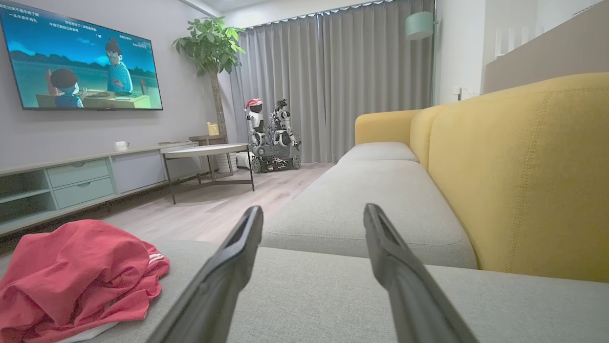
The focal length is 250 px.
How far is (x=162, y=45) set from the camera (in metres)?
2.956

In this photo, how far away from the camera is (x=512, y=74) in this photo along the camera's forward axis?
116.9 centimetres

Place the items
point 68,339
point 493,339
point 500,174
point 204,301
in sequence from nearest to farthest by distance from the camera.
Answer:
point 204,301, point 493,339, point 68,339, point 500,174

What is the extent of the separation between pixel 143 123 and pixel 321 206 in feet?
8.682

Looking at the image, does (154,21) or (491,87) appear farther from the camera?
(154,21)

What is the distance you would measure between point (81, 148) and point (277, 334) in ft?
8.606

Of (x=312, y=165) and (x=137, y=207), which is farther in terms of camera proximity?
(x=312, y=165)

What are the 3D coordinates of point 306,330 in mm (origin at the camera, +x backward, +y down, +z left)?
(-276, 184, -2)

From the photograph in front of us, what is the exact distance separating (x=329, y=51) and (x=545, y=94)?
3.569m

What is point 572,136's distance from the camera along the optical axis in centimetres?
39.5

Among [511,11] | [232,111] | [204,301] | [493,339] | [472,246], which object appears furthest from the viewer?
[232,111]

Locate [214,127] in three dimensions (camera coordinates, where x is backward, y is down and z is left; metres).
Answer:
(-3.258, -0.546, 1.136)

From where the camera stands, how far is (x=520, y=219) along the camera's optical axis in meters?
0.452

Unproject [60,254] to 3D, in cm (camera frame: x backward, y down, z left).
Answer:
(-32.7, 11.1, 33.1)

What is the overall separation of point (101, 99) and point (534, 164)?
2861 millimetres

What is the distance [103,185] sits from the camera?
1.993 m

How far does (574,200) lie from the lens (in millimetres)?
402

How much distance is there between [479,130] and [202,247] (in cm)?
74.0

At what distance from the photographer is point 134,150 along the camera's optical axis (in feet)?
7.285

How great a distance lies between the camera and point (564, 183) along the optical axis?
1.329ft

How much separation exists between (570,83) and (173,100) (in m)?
3.390

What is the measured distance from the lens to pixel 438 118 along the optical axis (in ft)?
4.184

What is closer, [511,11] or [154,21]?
[511,11]
